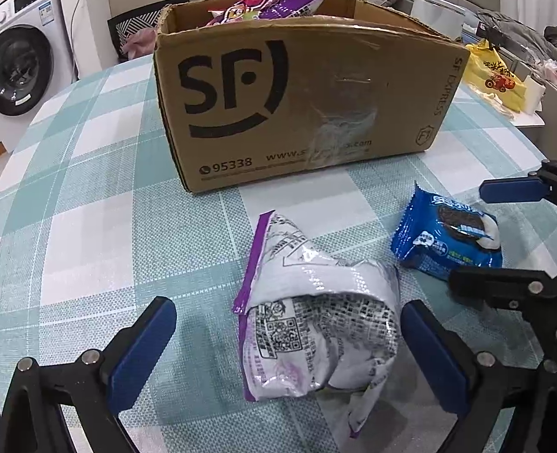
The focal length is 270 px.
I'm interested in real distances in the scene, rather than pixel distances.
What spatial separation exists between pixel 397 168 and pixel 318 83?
132 mm

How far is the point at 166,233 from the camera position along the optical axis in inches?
7.85

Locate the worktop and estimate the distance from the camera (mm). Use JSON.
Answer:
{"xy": [88, 192], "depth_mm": 223}

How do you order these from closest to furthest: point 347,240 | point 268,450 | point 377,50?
point 268,450
point 377,50
point 347,240

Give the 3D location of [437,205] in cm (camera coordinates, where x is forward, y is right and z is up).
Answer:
(18.1, 12.1, 1.6)

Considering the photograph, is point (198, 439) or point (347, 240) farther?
point (347, 240)

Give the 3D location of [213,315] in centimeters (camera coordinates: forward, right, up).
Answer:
(16.4, -4.2, -5.7)

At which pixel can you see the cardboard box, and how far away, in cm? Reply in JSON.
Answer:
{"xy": [295, 99], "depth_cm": 17.1}

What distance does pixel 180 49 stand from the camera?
119 mm

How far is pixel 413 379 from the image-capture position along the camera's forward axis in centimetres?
13.7

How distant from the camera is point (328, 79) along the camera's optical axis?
0.163m

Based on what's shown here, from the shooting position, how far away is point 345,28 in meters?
0.133

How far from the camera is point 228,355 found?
0.490 ft

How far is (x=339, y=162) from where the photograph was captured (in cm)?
24.1

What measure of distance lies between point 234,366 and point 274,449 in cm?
5.7

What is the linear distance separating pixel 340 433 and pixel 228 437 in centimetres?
6.5

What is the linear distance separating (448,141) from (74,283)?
42.9cm

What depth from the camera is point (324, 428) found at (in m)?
0.123

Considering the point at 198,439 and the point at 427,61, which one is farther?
the point at 427,61
